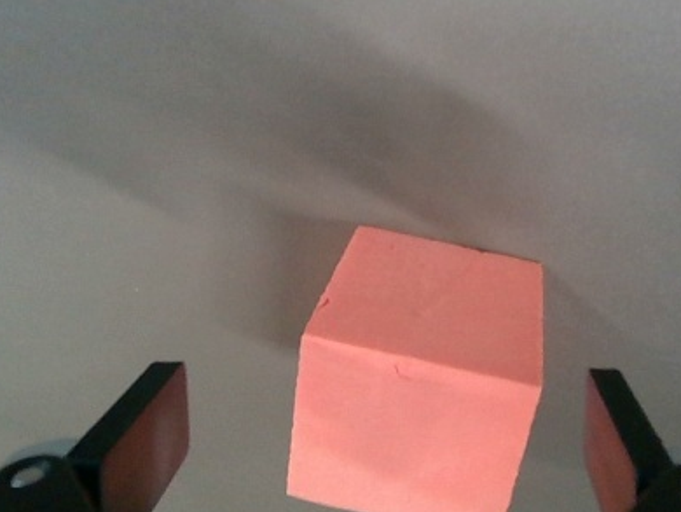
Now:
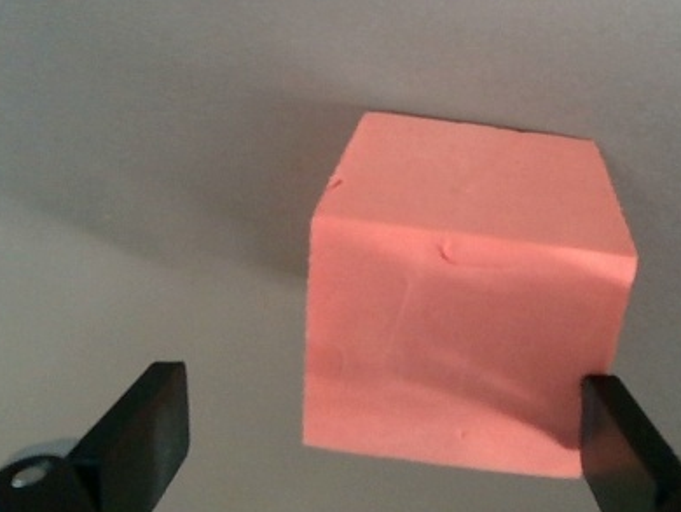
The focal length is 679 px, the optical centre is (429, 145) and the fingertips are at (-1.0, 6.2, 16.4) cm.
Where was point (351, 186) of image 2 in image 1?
[335, 305]
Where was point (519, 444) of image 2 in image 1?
out of view
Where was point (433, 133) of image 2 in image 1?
[409, 252]
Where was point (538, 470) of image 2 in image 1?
out of view
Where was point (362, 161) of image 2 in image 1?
[347, 280]
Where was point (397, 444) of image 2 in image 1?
[360, 502]
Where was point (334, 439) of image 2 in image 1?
[312, 493]
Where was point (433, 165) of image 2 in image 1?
[403, 286]
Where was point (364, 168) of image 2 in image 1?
[347, 288]
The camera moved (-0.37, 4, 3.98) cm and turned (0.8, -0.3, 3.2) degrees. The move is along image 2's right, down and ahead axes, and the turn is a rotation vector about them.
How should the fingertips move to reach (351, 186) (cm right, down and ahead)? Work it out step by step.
Same point in image 1: (335, 305)
Lens distortion: small
Corrected for the turn = (335, 305) rotated by (-0.8, 0.3, -3.2) degrees = (348, 320)
Shift in y = 320 - 186 = 134 px
Pixels from centre = 320 - 145 = 175 px
Depth = (focal length * move down - pixels from centre * move ahead) / shift = (679 * 4 - 175 * 3.98) / 134 = (2716 - 696.5) / 134 = 2019.5 / 134 = 15.1 cm
Right of the camera = (x - centre x) * depth / focal length = (351 - 429) * 15.1 / 679 = -1.7 cm
Down from the camera = (y - centre y) * depth / focal length = (186 - 145) * 15.1 / 679 = 0.9 cm
Offset = (right, down, depth) - fingertips = (-1.7, 0.9, 15.1) - (-1.0, 6.2, 16.4) = (-0.7, -5.3, -1.3) cm
Between the fingers? no
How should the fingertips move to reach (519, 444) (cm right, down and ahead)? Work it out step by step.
Same point in image 1: out of view, so can't triangulate
Estimated depth ~ 14.6 cm
Right of the camera = (x - centre x) * depth / focal length = (519 - 429) * 14.6 / 679 = 1.9 cm
Down from the camera = (y - centre y) * depth / focal length = (444 - 145) * 14.6 / 679 = 6.4 cm
Offset = (right, down, depth) - fingertips = (1.9, 6.4, 14.6) - (-1.0, 6.2, 16.4) = (2.9, 0.2, -1.8) cm
Between the fingers? maybe
